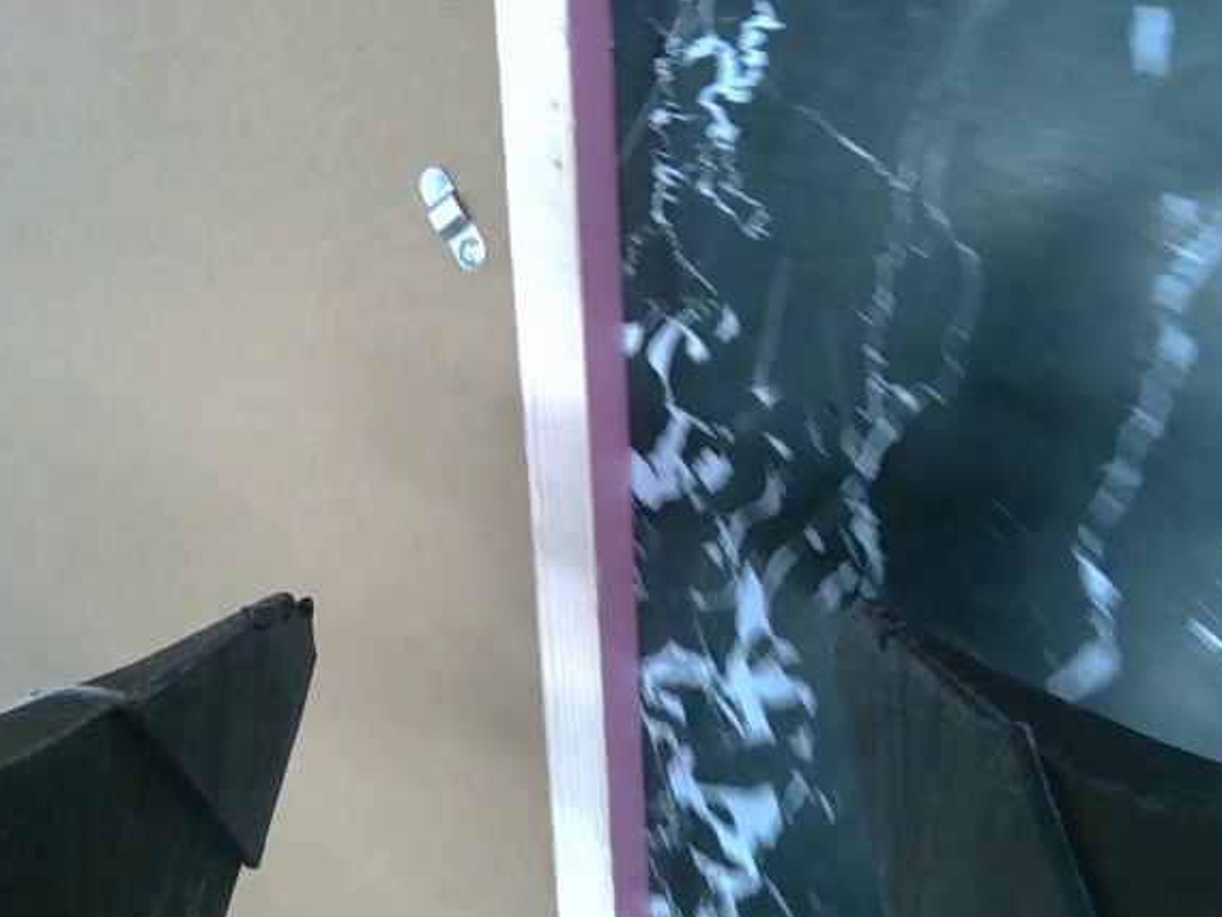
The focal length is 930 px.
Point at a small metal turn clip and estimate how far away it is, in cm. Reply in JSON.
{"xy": [445, 213], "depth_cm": 20.1}
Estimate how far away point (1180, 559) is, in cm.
16.6
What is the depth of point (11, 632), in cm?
31.0
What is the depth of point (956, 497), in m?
0.18
